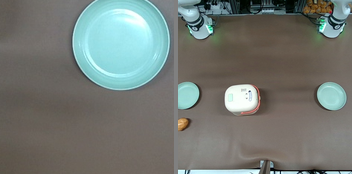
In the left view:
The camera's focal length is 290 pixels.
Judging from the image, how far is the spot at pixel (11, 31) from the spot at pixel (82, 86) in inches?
About 7.5 in.
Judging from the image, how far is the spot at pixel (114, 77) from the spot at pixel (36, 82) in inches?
About 6.7 in.
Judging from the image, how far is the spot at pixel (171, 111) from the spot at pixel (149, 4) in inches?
About 9.2 in.
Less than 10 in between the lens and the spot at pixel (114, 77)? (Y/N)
N.
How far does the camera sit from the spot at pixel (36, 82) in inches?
About 25.0 in.
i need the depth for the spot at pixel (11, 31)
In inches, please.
About 24.2 in.
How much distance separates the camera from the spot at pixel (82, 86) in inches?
About 24.7 in.
